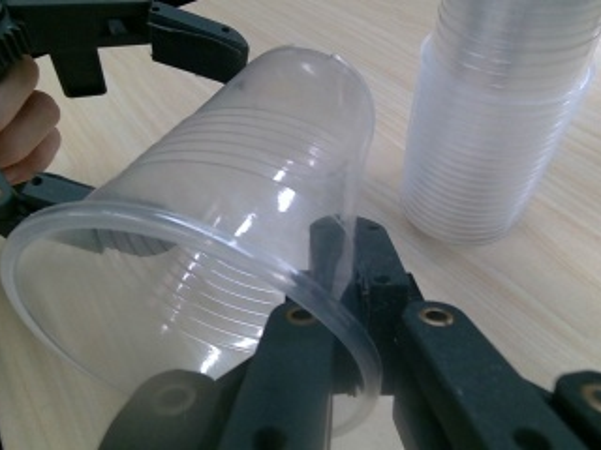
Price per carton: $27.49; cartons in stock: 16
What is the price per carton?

$27.49

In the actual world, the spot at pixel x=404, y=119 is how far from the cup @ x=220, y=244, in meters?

0.258

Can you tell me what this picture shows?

A clear plastic cup is tilted on its side among black gripper parts above a light wood-grain table, with a stack of similar cups nearby and part of someone's hand at the left edge.

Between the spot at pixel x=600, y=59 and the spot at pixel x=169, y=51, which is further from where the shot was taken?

spot at pixel x=600, y=59

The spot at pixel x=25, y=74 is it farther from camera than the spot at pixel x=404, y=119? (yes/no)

No.

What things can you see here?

I can see a clear plastic cup, a stack of clear cups, black gripper parts, some fingers and a light wood-grain table.

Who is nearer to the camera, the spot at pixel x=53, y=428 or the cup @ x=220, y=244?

cup @ x=220, y=244

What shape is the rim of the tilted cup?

Round, like a ring

